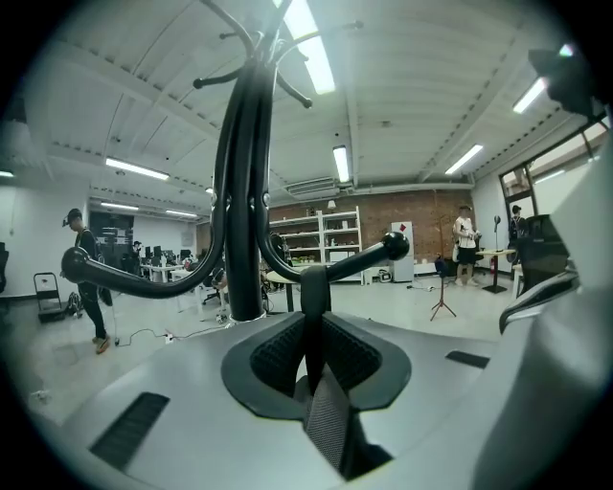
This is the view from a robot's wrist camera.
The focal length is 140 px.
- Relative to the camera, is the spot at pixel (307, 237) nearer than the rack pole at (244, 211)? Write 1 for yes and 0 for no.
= 0
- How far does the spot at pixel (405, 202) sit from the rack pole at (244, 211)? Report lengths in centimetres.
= 463
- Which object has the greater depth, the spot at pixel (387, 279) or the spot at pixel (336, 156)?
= spot at pixel (387, 279)
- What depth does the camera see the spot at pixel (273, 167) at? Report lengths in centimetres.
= 297
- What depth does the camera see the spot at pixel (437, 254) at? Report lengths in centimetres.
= 334
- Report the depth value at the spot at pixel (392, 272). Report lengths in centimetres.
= 336
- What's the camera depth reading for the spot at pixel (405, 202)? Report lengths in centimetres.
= 359
